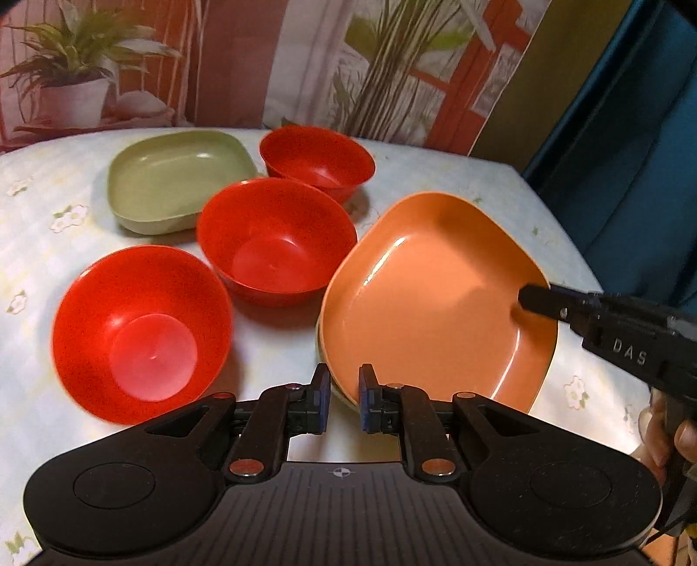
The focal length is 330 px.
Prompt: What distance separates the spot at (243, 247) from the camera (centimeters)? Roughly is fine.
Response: About 26 cm from the camera.

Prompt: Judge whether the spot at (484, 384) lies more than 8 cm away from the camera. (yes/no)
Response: Yes

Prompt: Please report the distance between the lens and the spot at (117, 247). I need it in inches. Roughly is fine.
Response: Somewhere near 9 in.

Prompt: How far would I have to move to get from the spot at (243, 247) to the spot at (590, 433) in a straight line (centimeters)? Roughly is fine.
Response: ~40 cm

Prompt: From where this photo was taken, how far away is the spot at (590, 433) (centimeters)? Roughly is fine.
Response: The spot at (590, 433) sits about 25 cm away.

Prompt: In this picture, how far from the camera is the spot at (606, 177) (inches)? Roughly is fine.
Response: 16 in or so.

